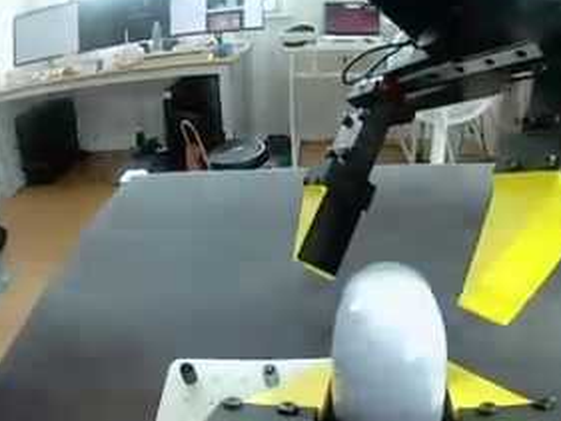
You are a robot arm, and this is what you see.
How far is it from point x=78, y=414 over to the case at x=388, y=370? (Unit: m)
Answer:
Between point x=78, y=414 and the case at x=388, y=370, the distance is 0.29 m.
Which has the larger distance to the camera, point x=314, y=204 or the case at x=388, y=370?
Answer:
Between the case at x=388, y=370 and point x=314, y=204, the one that lies farther from the camera is point x=314, y=204.
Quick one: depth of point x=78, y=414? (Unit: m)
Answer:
Point x=78, y=414 lies at roughly 0.26 m from the camera.
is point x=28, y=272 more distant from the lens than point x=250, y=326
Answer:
Yes
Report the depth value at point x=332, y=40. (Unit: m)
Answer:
From the viewpoint of this photo, point x=332, y=40 is 2.07 m away.
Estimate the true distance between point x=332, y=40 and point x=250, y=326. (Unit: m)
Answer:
The straight-line distance between point x=332, y=40 and point x=250, y=326 is 2.01 m.
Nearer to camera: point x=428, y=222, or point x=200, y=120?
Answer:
Between point x=428, y=222 and point x=200, y=120, the one that comes first in depth is point x=428, y=222.
